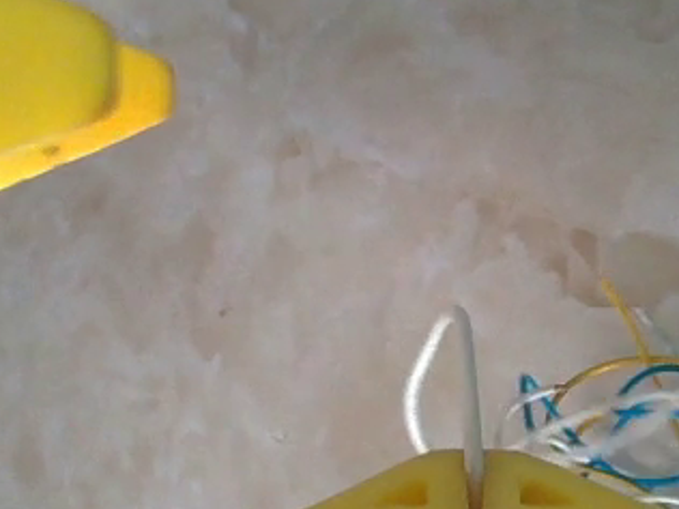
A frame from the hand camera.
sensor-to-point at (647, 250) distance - 23.2 centimeters
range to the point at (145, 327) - 35.1 centimeters
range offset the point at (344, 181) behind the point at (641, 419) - 9.2 centimeters
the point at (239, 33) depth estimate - 37.7 centimeters
